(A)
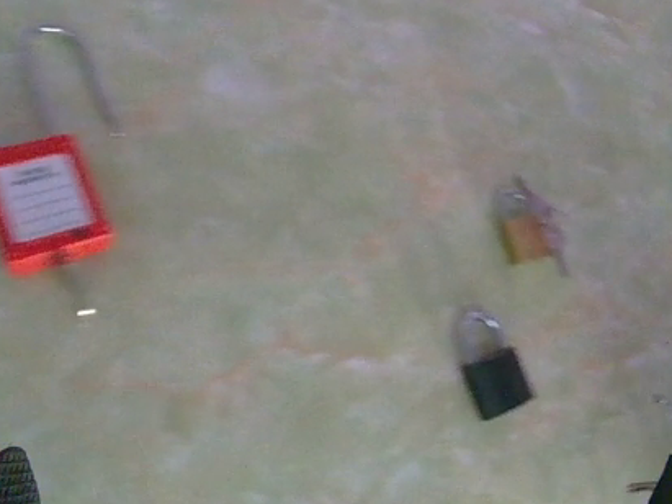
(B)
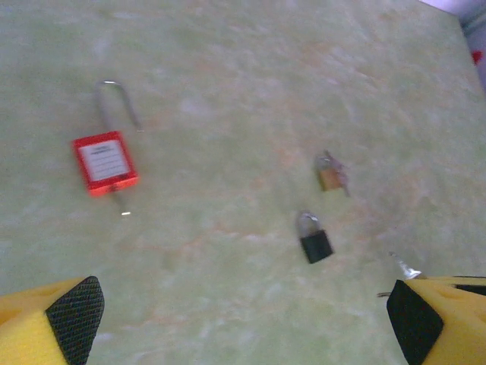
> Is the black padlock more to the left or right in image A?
right
